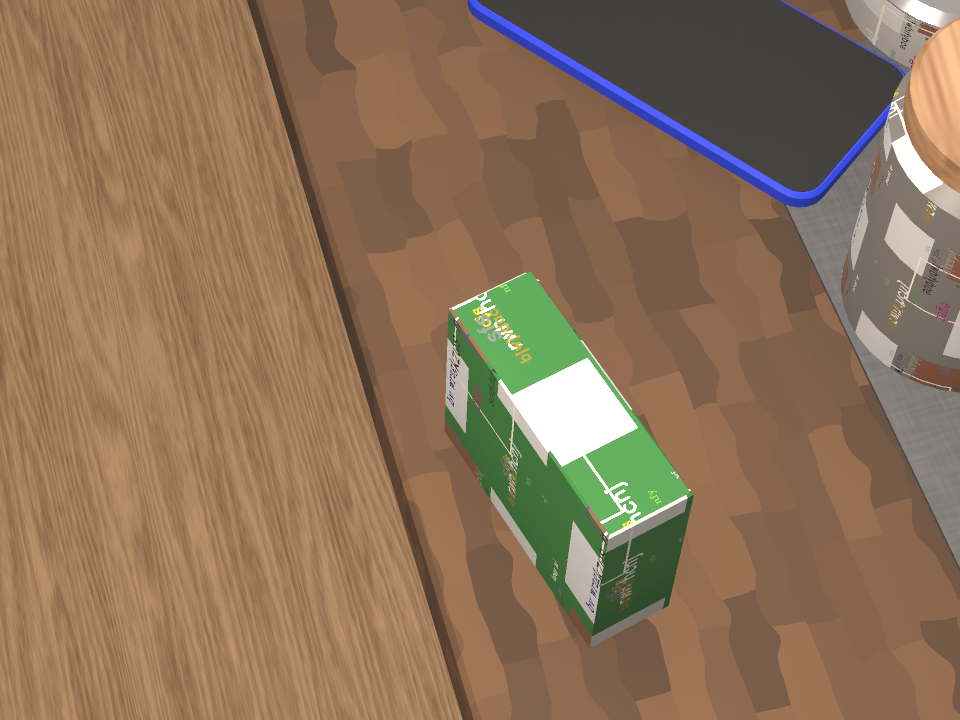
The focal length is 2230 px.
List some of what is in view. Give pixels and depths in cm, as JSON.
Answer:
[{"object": "box", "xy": [563, 458], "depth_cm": 65.6}]

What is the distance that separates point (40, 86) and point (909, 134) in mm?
1139

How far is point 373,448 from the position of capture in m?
1.551

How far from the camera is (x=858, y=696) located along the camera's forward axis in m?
0.700

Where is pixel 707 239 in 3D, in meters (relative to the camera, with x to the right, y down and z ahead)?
(0.081, -0.043, 0.793)

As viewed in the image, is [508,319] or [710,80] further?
[710,80]

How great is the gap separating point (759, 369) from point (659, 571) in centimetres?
10.8

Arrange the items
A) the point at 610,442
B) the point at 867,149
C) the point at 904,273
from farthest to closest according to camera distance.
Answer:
the point at 867,149 → the point at 904,273 → the point at 610,442

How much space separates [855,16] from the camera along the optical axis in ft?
2.752

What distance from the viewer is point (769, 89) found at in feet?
2.683

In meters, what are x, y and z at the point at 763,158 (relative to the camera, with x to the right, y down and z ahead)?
(0.102, -0.072, 0.801)

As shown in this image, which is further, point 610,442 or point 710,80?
point 710,80

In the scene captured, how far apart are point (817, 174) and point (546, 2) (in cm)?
12.4

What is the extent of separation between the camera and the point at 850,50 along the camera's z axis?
0.829m

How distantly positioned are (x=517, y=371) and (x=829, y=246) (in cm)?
17.0

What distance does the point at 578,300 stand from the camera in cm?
77.7

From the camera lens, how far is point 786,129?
2.651ft

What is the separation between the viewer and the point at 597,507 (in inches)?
25.50
